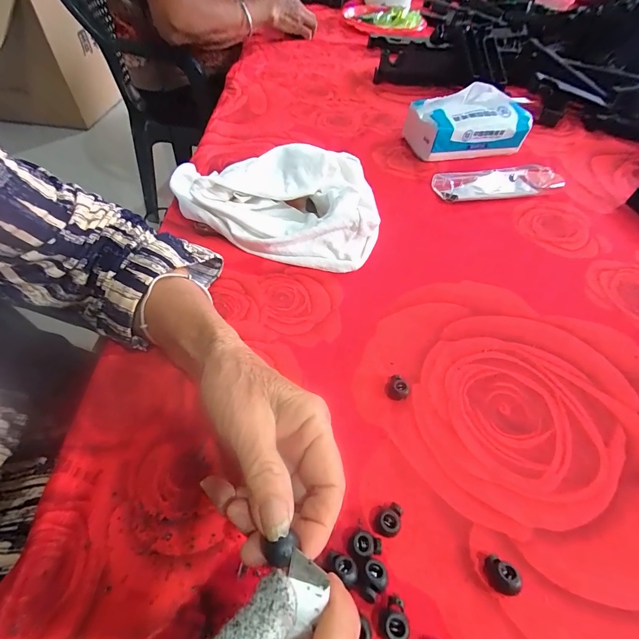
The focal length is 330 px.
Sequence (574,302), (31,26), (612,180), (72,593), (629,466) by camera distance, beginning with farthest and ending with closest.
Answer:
(31,26)
(612,180)
(574,302)
(629,466)
(72,593)

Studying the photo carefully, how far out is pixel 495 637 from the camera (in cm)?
17.7

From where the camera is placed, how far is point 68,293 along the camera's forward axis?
10.82 inches

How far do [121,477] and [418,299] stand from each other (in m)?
0.278

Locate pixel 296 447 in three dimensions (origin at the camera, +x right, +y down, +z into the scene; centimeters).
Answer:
(-1.2, 6.9, 17.9)

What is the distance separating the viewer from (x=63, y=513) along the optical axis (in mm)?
198

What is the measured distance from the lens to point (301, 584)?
0.143 m

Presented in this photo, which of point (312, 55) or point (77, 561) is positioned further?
point (312, 55)

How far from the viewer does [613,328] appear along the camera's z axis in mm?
312

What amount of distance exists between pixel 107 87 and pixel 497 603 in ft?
6.395

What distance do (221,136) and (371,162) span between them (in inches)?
8.97

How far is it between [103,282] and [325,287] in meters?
0.189

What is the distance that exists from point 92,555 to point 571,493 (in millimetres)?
300

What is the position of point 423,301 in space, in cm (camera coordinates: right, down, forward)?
(10.1, -1.7, 32.4)

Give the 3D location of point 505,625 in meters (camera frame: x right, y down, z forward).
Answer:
(0.101, 0.166, 0.180)

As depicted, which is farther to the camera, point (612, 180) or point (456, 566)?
point (612, 180)

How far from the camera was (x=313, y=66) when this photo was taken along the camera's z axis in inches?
27.48

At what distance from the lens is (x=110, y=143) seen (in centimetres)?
145.2

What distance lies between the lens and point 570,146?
537mm

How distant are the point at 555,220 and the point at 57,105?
5.819ft

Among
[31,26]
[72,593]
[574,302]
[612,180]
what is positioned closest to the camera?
[72,593]

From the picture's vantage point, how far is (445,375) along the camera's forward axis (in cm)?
27.6

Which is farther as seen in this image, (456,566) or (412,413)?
(412,413)
